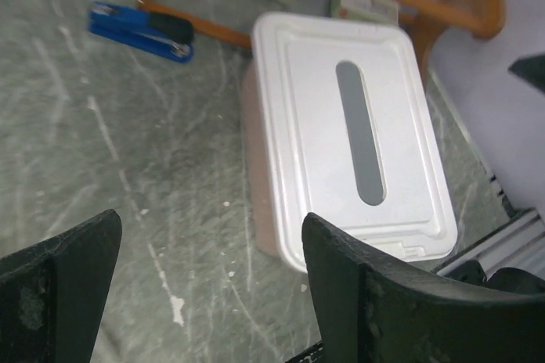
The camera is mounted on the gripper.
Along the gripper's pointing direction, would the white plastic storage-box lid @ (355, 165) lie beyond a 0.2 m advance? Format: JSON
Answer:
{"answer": false}
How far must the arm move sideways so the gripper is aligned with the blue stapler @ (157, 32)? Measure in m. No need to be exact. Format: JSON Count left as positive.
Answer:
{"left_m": 0.09}
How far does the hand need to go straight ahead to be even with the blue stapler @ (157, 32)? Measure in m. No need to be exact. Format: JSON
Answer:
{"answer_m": 0.36}
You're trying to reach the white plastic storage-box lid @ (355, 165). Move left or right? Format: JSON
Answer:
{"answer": "right"}
